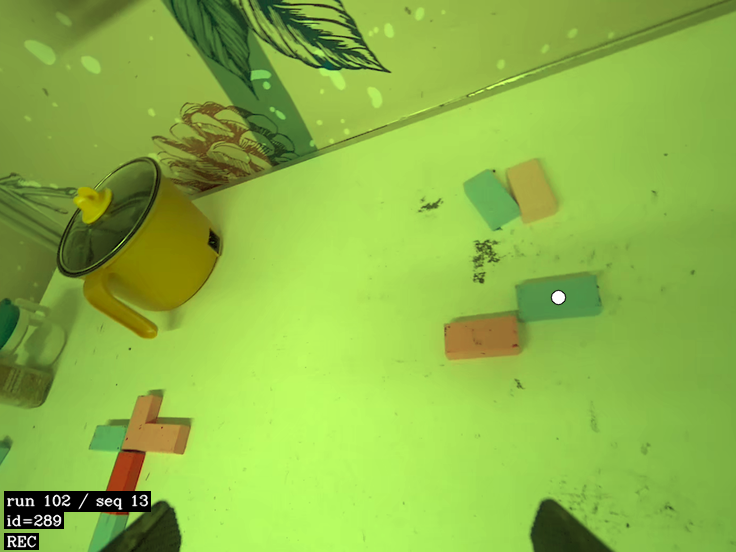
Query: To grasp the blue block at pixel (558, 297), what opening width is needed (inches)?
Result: Approximately 1.4 inches.
